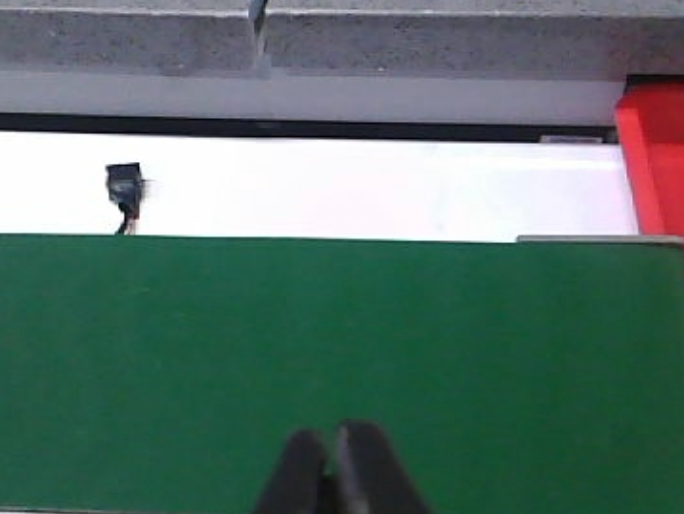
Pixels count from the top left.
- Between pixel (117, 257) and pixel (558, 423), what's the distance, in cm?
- around 21.0 centimetres
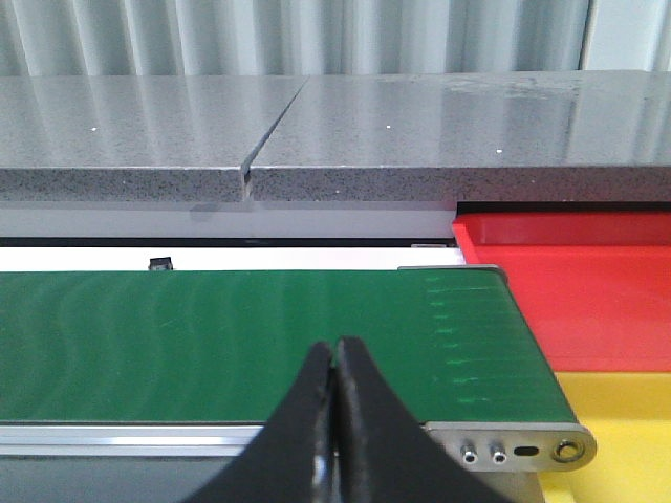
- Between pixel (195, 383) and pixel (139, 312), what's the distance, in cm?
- around 8.6 centimetres
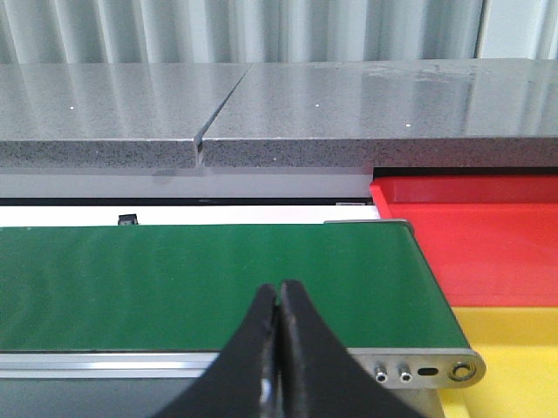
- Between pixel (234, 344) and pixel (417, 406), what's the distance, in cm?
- around 23.0 centimetres
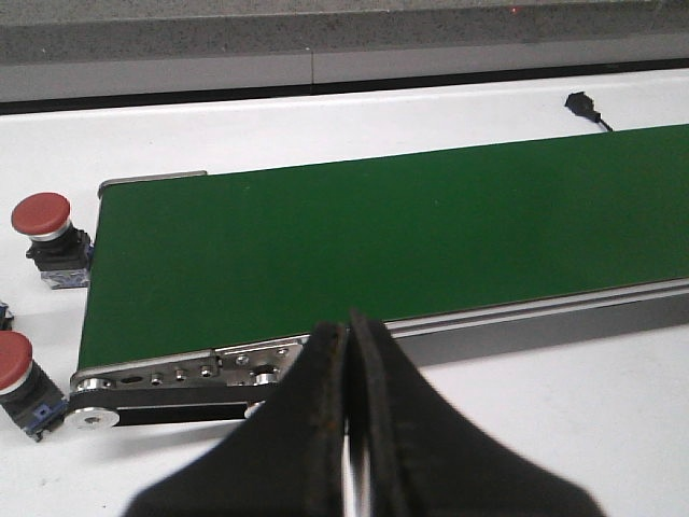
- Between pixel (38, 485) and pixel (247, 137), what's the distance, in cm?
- around 33.9 centimetres
